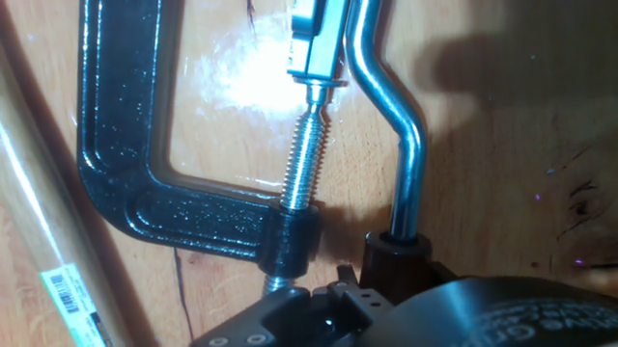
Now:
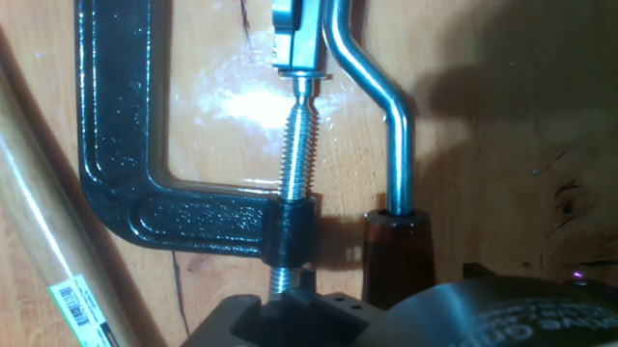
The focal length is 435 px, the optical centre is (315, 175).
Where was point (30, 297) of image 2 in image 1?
[30, 285]
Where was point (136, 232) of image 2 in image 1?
[132, 225]
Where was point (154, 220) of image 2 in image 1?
[150, 214]
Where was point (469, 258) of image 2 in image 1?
[477, 257]
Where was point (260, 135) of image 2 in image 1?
[264, 127]
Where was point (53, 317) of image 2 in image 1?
[52, 305]
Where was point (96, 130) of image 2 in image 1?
[96, 116]
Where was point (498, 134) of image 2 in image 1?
[514, 131]
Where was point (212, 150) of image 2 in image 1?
[215, 141]
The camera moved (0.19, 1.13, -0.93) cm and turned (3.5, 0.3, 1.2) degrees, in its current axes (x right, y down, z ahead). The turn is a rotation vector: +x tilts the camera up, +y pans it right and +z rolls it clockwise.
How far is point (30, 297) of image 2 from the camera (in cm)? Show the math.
Same point in image 1: (30, 285)
Lens distortion: small
With the camera's turn undone = (30, 285) rotated by (-3.5, -0.3, -1.2) degrees = (24, 320)
Shift in y = 320 − 297 = 23 px
Pixels from centre = 320 − 175 = 145 px
Depth = (focal length × move down − pixels from centre × move ahead) / shift = (435 × 1.13 − 145 × (-0.93)) / 23 = (491.55 − (-134.85)) / 23 = 626.4 / 23 = 27.2 cm
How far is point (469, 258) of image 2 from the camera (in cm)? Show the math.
Same point in image 1: (477, 257)
Lens distortion: small
With the camera's turn undone = (477, 257) rotated by (-3.5, -0.3, -1.2) degrees = (479, 281)
Shift in y = 281 − 258 = 23 px
Pixels from centre = 281 − 175 = 106 px
Depth = (focal length × move down − pixels from centre × move ahead) / shift = (435 × 1.13 − 106 × (-0.93)) / 23 = (491.55 − (-98.58)) / 23 = 590.13 / 23 = 25.7 cm
